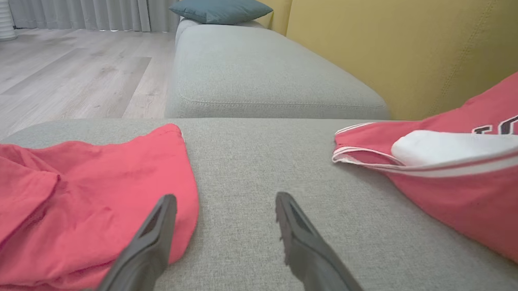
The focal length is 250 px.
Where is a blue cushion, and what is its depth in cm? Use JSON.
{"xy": [225, 9], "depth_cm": 142.4}
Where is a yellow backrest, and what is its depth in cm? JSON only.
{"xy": [429, 39], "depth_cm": 55.2}
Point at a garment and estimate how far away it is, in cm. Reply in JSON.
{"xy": [19, 219], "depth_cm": 15.3}
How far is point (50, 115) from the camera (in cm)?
117.1
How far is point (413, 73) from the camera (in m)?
0.59
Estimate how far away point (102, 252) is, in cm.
15.8
